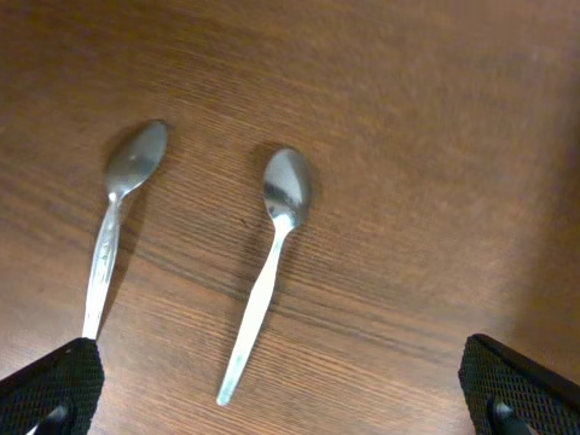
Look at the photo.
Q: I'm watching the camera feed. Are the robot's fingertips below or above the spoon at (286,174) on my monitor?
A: In the photo, the robot's fingertips are below the spoon at (286,174).
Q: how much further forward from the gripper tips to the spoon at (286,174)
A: Roughly 12.1 centimeters ahead of the tips.
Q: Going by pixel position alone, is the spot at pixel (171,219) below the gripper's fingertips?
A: No.
